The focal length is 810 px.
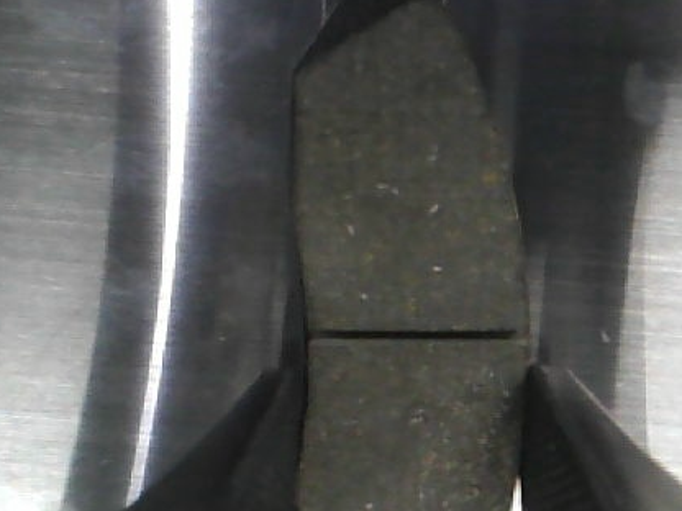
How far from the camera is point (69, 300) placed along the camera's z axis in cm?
14.6

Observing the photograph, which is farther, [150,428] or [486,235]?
[150,428]

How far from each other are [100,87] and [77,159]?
1.3 centimetres

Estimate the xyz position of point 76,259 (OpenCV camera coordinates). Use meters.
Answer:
(-0.045, 0.001, 0.145)

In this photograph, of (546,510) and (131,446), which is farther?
(131,446)

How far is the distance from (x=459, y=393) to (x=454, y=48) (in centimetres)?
4.9

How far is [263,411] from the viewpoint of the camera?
0.335ft

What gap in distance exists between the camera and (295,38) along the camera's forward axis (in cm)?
13.8

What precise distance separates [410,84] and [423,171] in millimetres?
12

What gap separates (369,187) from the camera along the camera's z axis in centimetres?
11.4

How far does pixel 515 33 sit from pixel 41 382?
3.98 inches

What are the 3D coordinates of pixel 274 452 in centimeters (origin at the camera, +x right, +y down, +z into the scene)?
(-0.8, 2.3, 9.8)

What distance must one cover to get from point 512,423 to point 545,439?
1.4 cm

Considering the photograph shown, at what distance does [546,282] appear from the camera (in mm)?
137

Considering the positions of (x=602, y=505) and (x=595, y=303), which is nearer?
(x=602, y=505)

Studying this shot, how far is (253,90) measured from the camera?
0.458 feet

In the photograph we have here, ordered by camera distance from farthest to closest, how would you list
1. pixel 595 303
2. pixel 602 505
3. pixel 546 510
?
1. pixel 595 303
2. pixel 546 510
3. pixel 602 505

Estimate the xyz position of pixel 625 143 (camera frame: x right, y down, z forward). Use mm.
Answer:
(48, -19, 133)

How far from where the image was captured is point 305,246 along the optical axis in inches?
4.55

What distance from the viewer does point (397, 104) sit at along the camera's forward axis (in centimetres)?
11.3

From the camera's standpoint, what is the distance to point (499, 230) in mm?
114

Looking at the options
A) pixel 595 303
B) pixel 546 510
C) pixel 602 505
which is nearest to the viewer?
pixel 602 505

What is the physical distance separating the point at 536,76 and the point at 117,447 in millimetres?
97
